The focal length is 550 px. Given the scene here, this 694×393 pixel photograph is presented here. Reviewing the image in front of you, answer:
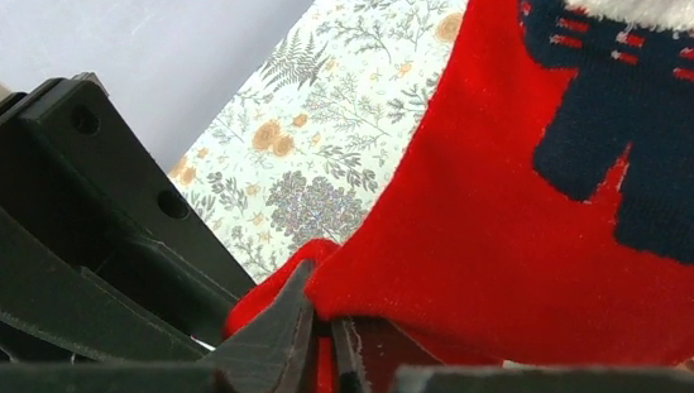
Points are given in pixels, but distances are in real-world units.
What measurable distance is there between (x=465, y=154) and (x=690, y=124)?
1.65 inches

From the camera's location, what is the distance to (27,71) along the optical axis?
669 mm

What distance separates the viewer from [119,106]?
0.757 m

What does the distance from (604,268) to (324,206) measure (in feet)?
1.609

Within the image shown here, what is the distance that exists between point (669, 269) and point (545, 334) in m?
0.029

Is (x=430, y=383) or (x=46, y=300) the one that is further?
(x=46, y=300)

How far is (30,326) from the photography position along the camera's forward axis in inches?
4.98

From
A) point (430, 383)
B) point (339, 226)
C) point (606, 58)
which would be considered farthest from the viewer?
point (339, 226)

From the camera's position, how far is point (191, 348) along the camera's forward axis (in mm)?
141

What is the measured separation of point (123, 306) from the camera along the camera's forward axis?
5.44 inches

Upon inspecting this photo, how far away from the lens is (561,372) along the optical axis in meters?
0.033

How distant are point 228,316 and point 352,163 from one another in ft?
1.530

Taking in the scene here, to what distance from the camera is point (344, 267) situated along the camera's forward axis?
0.112m

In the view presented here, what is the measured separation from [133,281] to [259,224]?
485mm

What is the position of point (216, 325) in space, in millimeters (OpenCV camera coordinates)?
(-38, 38, 159)

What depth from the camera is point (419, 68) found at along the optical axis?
2.003 feet

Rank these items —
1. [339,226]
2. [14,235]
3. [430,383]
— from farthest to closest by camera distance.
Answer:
1. [339,226]
2. [14,235]
3. [430,383]

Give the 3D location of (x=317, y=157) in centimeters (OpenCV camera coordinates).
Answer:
(-3.4, -4.5, 63.9)

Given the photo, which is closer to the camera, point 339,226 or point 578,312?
point 578,312

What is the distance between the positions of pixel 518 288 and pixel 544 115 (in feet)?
0.121

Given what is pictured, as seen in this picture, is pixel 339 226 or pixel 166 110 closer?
pixel 339 226

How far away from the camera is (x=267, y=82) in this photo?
755 millimetres

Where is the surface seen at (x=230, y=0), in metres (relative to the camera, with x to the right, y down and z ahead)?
(-0.164, -0.275, 0.763)
